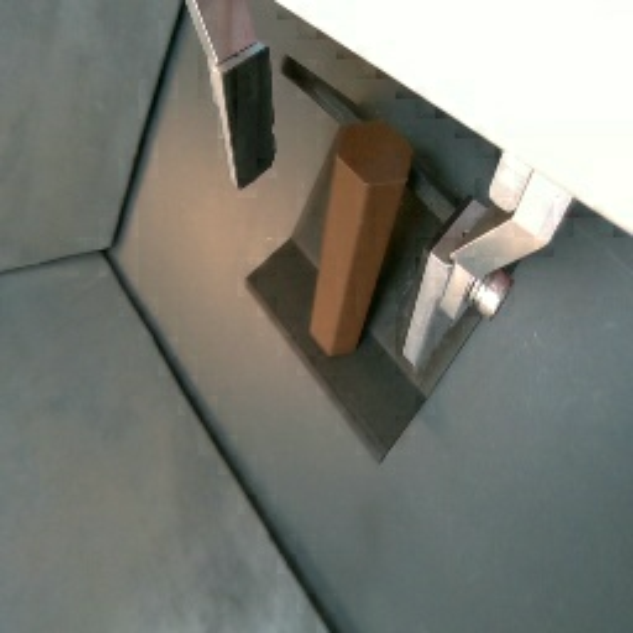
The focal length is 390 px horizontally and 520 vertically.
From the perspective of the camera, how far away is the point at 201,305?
0.327 m

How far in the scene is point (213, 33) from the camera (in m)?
0.134

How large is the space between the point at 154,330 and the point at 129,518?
0.415ft

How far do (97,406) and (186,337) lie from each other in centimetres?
8.9

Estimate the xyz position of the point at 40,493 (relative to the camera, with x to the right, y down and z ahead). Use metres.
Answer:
(-0.218, 0.108, 0.311)

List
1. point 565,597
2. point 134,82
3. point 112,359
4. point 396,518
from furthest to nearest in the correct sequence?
1. point 112,359
2. point 134,82
3. point 396,518
4. point 565,597

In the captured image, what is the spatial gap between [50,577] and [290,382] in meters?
0.214

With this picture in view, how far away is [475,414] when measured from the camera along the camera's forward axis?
0.217m

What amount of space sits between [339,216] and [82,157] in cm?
29.2

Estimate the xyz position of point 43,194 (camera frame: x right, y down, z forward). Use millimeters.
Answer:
(-249, -86, 357)

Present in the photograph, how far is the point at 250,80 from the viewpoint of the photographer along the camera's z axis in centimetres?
14.3

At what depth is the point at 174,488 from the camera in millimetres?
309

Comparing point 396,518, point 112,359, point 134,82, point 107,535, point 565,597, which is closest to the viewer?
point 565,597

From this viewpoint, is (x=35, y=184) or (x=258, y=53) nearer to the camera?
(x=258, y=53)

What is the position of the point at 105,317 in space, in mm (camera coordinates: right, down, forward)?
(-195, 1, 365)

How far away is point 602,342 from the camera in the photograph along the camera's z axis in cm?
18.3

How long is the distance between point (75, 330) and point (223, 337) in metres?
0.157

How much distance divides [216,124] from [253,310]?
113mm

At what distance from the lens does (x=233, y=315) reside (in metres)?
0.309

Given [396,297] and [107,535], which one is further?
[107,535]

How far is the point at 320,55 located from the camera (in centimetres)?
24.8

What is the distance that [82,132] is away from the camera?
336 millimetres

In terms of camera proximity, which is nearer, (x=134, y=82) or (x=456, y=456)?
(x=456, y=456)
